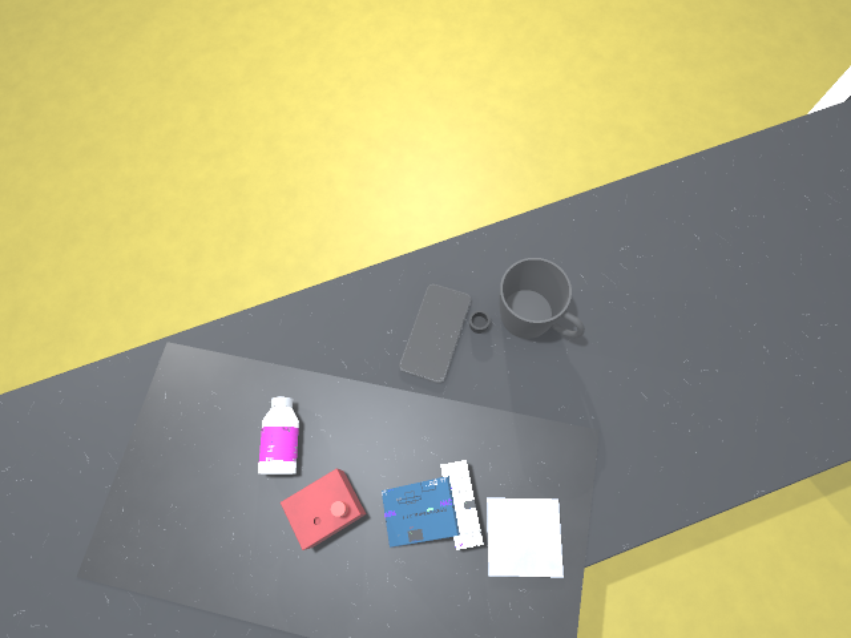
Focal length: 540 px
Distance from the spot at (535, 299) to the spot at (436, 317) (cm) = 15.6 centimetres
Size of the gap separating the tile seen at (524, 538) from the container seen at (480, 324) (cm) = 24.0 centimetres
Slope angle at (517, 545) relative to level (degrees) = 0°
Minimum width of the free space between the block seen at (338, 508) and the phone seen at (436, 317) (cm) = 16.6 centimetres
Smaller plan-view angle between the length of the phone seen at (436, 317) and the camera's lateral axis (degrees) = 71°
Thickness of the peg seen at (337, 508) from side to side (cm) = 1.9 centimetres
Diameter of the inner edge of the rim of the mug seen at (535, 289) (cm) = 9.2 centimetres
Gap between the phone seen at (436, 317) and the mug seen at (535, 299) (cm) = 4.7 centimetres
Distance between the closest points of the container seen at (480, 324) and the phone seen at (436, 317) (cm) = 0.8 centimetres
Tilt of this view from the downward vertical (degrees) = 20°
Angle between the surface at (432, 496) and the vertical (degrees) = 63°
